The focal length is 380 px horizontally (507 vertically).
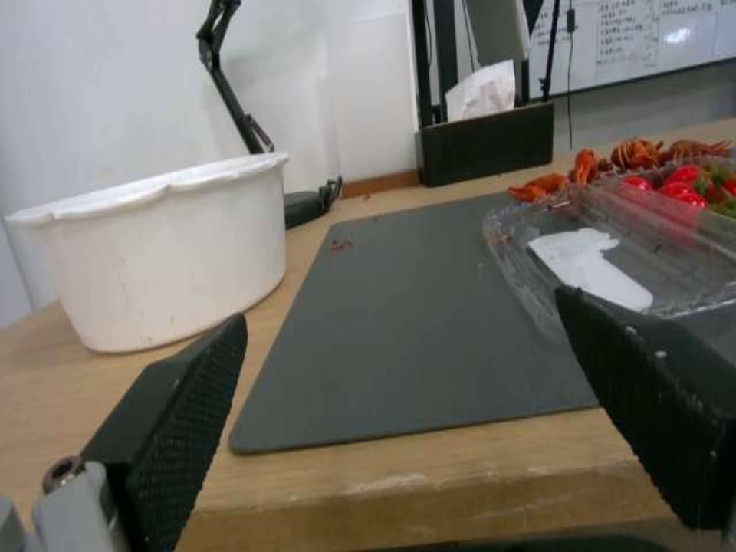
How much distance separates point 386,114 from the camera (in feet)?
2.323

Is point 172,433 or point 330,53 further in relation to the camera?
point 330,53

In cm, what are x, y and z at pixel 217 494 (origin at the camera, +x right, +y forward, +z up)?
(-6.4, 16.0, -6.9)

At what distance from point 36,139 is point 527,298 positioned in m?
0.998

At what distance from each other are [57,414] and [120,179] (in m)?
0.685

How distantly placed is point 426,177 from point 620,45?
2373 mm

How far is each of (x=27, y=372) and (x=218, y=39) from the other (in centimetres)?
48.8

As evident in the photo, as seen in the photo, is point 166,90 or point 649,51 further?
point 649,51

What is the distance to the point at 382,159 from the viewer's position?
2.407 ft

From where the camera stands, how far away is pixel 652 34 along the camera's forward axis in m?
2.272

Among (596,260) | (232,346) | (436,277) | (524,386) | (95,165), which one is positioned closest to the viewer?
(232,346)

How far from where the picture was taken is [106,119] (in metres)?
0.768

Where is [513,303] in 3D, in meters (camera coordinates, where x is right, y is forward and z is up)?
(0.097, 0.247, -0.012)

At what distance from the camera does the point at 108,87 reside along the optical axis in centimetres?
75.2

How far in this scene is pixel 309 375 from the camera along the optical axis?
0.222 metres

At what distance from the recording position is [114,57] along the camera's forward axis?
73.7 centimetres

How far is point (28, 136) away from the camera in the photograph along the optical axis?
784 millimetres

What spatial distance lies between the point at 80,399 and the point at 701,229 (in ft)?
1.339

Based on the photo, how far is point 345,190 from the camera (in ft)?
2.439

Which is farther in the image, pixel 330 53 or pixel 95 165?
pixel 95 165

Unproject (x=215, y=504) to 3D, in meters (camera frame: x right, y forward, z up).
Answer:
(-0.063, 0.155, -0.070)

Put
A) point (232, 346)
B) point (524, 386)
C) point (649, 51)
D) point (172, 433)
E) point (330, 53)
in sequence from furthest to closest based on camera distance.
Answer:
point (649, 51) > point (330, 53) > point (524, 386) > point (232, 346) > point (172, 433)

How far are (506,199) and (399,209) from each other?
155 millimetres
